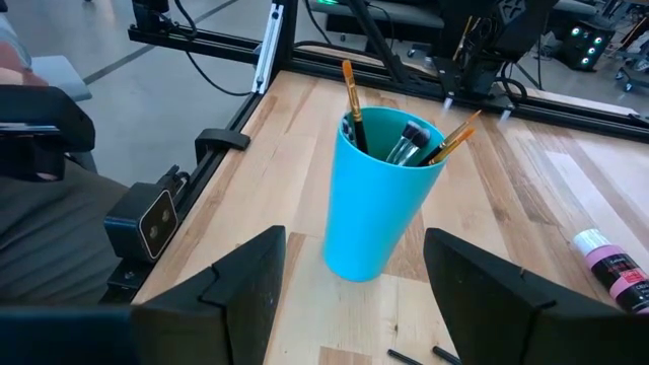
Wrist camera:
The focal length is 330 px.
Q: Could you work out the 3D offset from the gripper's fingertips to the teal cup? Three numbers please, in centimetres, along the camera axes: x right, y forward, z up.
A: (2.5, 10.3, 1.4)
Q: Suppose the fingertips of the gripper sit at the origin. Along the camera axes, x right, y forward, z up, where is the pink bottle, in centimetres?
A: (26.0, 18.9, -6.5)
